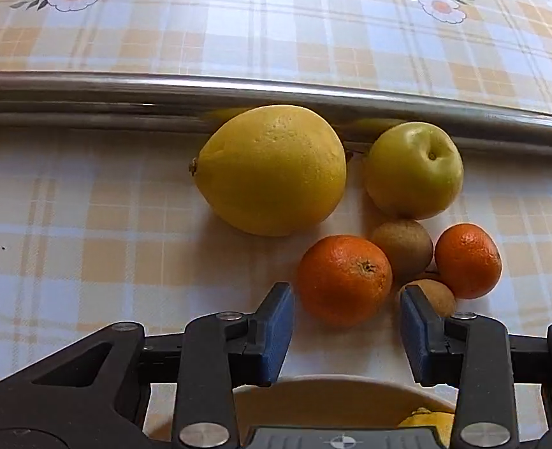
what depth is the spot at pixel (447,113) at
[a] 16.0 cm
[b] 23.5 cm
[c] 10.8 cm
b
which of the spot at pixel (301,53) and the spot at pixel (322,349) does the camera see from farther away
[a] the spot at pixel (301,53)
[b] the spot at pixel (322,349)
a
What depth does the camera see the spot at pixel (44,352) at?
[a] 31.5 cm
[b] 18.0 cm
b
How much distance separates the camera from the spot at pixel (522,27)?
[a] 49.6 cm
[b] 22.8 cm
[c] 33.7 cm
c
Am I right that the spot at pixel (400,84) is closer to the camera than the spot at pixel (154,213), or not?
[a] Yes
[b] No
b
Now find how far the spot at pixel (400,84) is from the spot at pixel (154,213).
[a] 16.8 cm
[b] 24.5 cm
a
